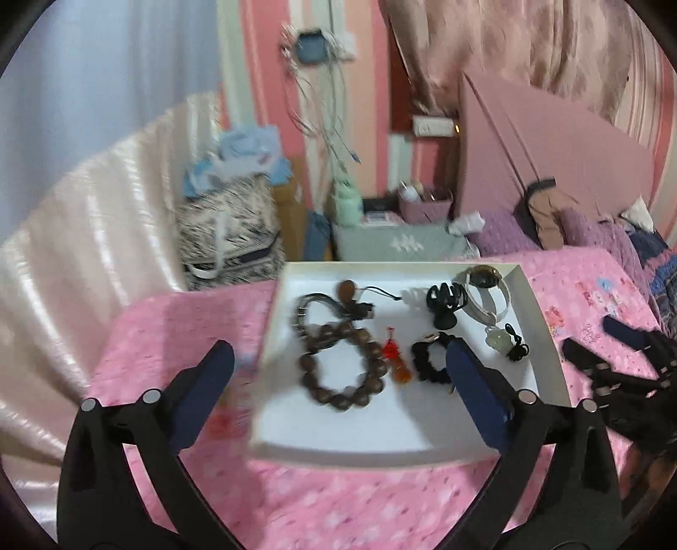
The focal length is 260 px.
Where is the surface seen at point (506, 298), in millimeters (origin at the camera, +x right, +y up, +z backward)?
(211, -37, -278)

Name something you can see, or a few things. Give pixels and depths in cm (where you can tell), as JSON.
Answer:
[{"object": "pink basket", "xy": [425, 205], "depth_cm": 87.2}, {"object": "black scrunchie", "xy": [430, 360], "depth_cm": 26.0}, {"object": "shallow white tray", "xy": [546, 334], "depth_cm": 23.2}, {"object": "pink headboard", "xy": [550, 140]}, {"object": "white-strapped watch", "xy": [487, 292], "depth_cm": 31.8}, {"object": "brown wooden bead bracelet", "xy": [343, 364]}]

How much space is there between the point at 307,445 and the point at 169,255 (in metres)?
0.373

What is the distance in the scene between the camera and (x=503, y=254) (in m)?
0.707

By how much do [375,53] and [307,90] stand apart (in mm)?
250

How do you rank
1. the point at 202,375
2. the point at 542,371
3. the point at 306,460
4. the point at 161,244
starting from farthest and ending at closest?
the point at 161,244 → the point at 542,371 → the point at 306,460 → the point at 202,375

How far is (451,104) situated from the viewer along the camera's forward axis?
722 millimetres

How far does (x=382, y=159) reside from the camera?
2.855 feet

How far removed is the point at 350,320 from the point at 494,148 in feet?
2.666

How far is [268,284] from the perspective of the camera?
352mm

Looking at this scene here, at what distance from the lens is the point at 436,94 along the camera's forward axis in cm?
71.6

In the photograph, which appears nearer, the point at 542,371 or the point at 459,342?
the point at 459,342

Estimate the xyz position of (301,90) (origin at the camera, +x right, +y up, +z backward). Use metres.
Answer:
(-0.114, 0.564, -0.679)

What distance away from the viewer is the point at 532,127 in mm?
663

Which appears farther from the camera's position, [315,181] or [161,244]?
[315,181]

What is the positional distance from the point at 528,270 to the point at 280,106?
80.8cm

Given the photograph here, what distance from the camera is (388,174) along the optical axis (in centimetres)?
91.5

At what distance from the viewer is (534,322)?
25.9 centimetres
